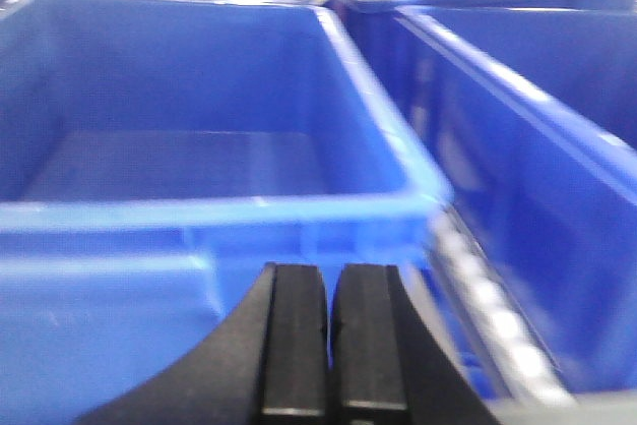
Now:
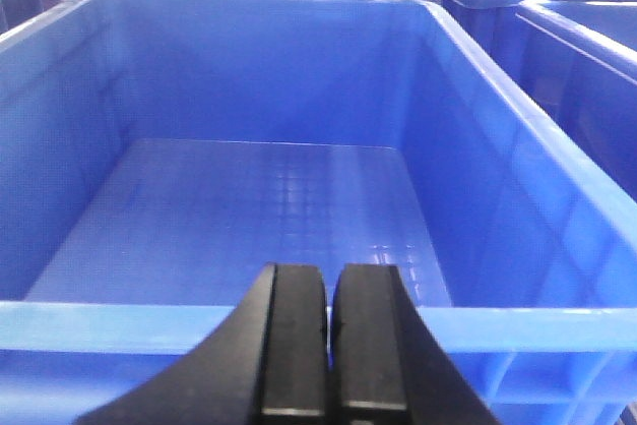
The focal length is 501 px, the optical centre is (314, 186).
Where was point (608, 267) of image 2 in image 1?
[402, 189]
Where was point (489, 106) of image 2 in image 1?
[352, 90]
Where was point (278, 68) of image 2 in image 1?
[197, 66]
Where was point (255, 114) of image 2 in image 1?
[178, 107]
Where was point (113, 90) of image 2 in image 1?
[45, 88]
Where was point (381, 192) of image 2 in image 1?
[290, 170]
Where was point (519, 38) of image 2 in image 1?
[402, 38]
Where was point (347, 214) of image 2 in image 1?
[260, 188]
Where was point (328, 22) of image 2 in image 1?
[238, 26]
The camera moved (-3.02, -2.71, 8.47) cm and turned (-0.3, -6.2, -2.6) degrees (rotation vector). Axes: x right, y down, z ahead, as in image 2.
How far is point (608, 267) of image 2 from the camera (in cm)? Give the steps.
Match in image 1: (402, 189)
Lens distortion: small
Corrected for the turn = (402, 189) rotated by (0.3, 6.2, 2.6) degrees = (459, 192)
Disparity in x = 459 − 608 = -149 px
Pixels from centre = 459 − 314 = 145 px
Depth = (focal length × move right − pixels from centre × move ahead) / disparity = (501 × (-3.02) − 145 × 8.47) / (-149) = (-1513.02 − 1228.15) / (-149) = -2741.17 / (-149) = 18.4 cm
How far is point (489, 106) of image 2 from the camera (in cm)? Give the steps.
Match in image 1: (352, 90)
Lens distortion: small
Corrected for the turn = (352, 90) rotated by (0.3, 6.2, 2.6) degrees = (412, 89)
Disparity in x = 412 − 489 = -77 px
Pixels from centre = 412 − 314 = 98 px
Depth = (focal length × move right − pixels from centre × move ahead) / disparity = (501 × (-3.02) − 98 × 8.47) / (-77) = (-1513.02 − 830.06) / (-77) = -2343.08 / (-77) = 30.4 cm
